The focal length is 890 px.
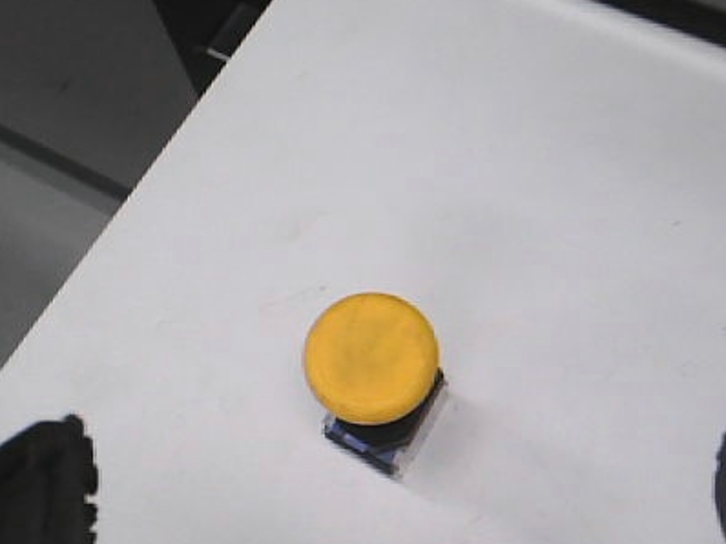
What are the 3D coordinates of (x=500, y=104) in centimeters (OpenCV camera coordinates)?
(5.6, -6.8, 36.3)

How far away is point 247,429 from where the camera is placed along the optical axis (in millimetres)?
318

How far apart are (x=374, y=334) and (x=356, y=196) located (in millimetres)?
114

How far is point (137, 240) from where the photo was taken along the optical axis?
35.4 cm

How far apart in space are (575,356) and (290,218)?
0.121 metres

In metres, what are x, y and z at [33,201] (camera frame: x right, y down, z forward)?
(-0.441, -0.094, 1.231)

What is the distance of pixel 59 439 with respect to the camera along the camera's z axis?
3.83 inches

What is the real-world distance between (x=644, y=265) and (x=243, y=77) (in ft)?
0.598

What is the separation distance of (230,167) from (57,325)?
9.0cm

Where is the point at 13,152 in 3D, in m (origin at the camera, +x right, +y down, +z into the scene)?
(-0.480, -0.165, 1.264)

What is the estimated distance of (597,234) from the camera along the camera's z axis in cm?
33.5

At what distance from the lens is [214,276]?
344 millimetres

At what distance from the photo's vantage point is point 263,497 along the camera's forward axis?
30.8 cm

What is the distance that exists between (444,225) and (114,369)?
13.4 cm

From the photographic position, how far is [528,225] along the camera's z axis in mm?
340

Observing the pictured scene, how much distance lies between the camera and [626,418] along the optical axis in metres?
0.306

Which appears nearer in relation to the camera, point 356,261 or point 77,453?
point 77,453

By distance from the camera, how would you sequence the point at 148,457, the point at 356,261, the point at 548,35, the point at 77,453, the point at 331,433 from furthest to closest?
the point at 548,35 → the point at 356,261 → the point at 148,457 → the point at 331,433 → the point at 77,453

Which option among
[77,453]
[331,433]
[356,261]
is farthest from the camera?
[356,261]

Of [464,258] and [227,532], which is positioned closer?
[227,532]

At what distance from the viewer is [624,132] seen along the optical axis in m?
0.352

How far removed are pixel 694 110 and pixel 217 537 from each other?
0.242 metres

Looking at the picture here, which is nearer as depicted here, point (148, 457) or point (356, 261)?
point (148, 457)
